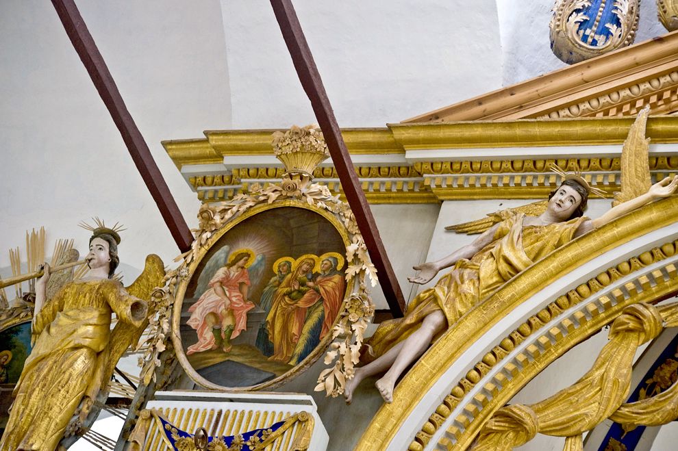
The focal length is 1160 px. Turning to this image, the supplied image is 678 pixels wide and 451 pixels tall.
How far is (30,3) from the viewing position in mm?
7887

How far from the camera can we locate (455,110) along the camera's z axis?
19.8ft

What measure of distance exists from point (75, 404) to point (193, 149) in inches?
74.1

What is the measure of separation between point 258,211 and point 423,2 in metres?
2.65

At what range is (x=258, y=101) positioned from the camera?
7.46 m

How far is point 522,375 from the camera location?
4754mm

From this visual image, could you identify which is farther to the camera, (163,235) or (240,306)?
(163,235)

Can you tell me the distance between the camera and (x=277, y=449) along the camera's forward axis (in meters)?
4.51

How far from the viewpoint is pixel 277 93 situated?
7.43 m

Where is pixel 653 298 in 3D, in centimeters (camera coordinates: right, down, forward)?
(130, 30, 482)

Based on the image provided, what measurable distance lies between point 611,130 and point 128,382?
2929mm

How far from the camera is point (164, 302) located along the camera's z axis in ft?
16.7

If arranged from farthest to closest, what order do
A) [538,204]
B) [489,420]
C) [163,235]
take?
1. [163,235]
2. [538,204]
3. [489,420]

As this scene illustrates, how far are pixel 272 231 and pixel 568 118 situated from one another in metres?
1.55

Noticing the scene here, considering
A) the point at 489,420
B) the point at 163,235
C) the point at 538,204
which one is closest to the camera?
the point at 489,420

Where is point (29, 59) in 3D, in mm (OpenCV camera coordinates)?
(-2121, -1134, 7945)

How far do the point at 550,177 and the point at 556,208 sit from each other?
64 cm

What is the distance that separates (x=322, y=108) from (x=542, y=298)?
1.24 metres

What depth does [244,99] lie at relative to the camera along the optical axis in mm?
7504

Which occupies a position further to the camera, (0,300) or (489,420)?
(0,300)

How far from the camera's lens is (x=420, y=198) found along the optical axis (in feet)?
19.7

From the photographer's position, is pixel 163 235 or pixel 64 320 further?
pixel 163 235

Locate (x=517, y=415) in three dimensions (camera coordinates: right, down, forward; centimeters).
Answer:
(70, 74, 454)
